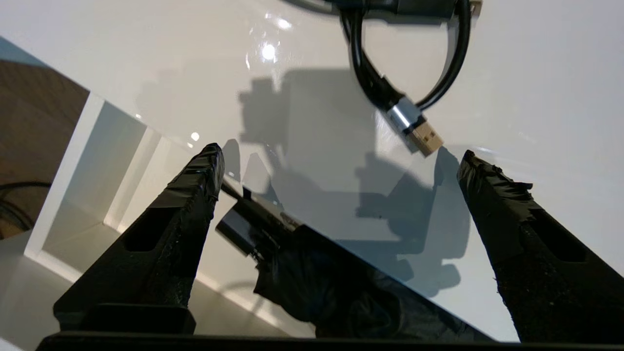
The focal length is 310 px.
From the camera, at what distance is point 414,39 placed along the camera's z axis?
0.14 m

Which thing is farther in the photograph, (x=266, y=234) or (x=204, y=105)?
(x=266, y=234)

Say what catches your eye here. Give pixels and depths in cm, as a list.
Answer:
- umbrella (331, 287): 24.6 cm

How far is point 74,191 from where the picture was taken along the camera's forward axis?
0.807ft

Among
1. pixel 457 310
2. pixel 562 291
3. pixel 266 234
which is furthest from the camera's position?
pixel 266 234

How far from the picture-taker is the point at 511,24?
5.22 inches

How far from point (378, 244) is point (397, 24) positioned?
0.335 feet

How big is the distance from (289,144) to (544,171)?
4.70 inches

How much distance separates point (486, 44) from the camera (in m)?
0.14

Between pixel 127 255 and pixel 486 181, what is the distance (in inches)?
4.27

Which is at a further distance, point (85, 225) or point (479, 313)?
point (85, 225)

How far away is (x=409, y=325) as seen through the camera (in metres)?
0.23

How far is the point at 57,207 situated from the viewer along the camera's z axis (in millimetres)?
239

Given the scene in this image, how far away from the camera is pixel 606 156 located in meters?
0.14

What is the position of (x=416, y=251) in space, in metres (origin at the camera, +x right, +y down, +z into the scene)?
(0.051, 0.037, 0.156)

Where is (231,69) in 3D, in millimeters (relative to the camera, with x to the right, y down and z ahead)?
(-38, -49, 145)

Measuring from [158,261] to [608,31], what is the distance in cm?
18.7

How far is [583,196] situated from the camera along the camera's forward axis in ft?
0.47
